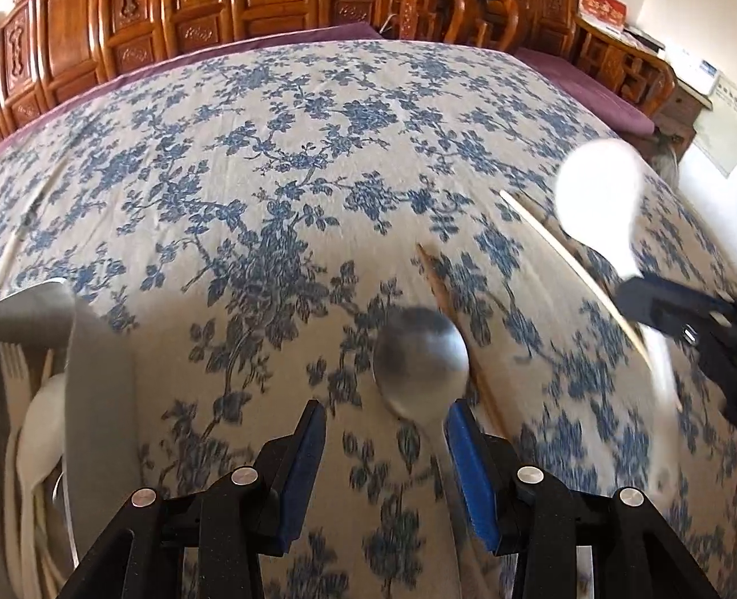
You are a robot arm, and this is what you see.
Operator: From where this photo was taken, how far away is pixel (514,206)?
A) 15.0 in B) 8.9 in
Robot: B) 8.9 in
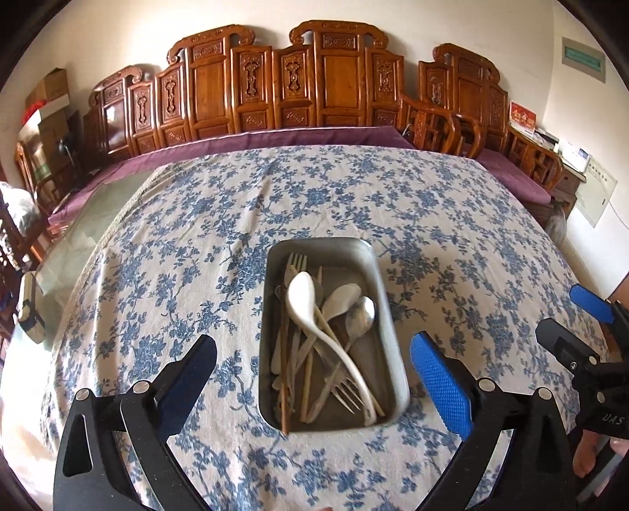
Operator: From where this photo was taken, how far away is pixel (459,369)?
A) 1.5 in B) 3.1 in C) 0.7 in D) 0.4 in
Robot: B) 3.1 in
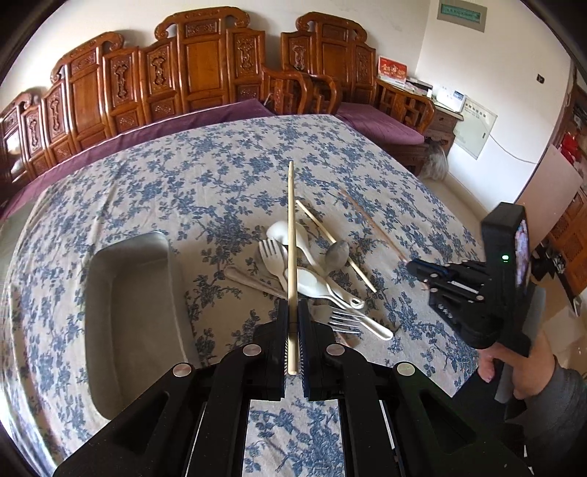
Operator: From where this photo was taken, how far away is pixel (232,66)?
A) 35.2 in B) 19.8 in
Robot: A) 35.2 in
